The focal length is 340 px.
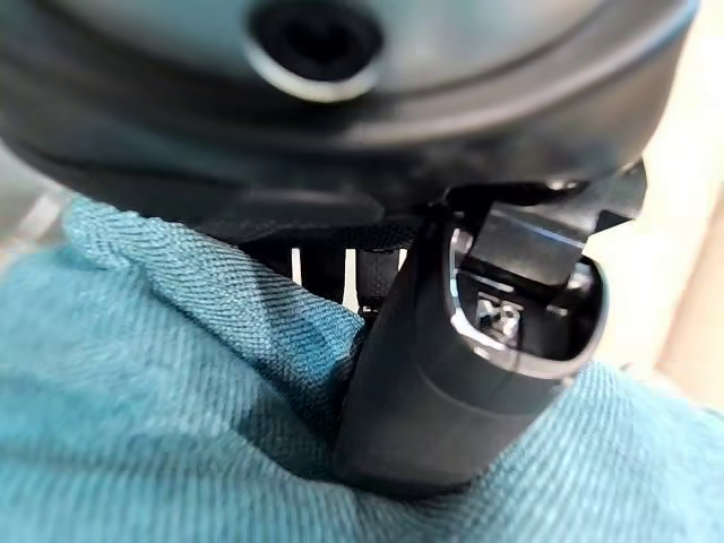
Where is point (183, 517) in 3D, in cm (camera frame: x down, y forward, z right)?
(4.1, 6.1, -3.5)

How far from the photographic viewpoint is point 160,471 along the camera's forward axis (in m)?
0.07

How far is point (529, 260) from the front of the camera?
67mm

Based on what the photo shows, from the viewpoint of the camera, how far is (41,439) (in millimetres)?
64

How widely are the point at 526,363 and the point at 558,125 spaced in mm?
41

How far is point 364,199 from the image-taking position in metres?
0.06

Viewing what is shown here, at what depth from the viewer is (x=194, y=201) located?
0.06 m

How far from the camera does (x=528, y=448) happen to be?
8.5cm

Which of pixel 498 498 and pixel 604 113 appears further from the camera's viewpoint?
pixel 498 498

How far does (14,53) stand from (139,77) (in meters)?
0.01

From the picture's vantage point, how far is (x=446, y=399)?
2.62 inches

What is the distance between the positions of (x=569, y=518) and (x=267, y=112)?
0.10m

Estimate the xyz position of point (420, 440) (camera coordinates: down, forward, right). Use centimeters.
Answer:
(3.3, 7.3, 0.9)

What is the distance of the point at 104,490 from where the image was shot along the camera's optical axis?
0.06 metres

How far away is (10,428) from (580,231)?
4.60 inches

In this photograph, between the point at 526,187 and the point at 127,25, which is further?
the point at 526,187

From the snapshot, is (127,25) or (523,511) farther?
(523,511)
